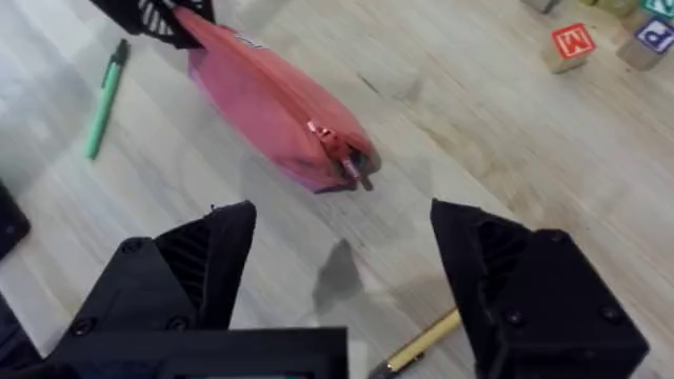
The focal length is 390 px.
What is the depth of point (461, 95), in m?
0.39
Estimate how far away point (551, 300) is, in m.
0.11
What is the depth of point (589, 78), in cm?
37.2
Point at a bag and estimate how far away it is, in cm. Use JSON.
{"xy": [284, 112], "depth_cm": 32.3}
